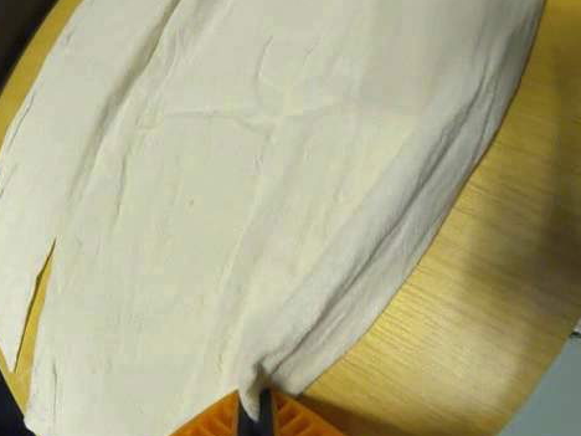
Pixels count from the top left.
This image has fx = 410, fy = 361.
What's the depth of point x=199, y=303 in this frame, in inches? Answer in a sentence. Along the camera's viewing axis, point x=199, y=303 is 6.5 in out.
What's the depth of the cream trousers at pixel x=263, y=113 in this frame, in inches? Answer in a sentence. Along the camera's viewing axis, the cream trousers at pixel x=263, y=113 is 6.7 in out.
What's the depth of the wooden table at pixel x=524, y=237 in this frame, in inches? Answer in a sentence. Along the camera's viewing axis, the wooden table at pixel x=524, y=237 is 4.2 in out.
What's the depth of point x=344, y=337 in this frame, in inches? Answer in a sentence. Along the camera's viewing axis, point x=344, y=337 is 5.1 in out.
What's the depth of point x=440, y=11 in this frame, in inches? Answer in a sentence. Along the camera's viewing axis, point x=440, y=11 is 5.2 in out.
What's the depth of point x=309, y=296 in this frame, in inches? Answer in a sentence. Along the camera's viewing axis, point x=309, y=296 is 5.2 in out.
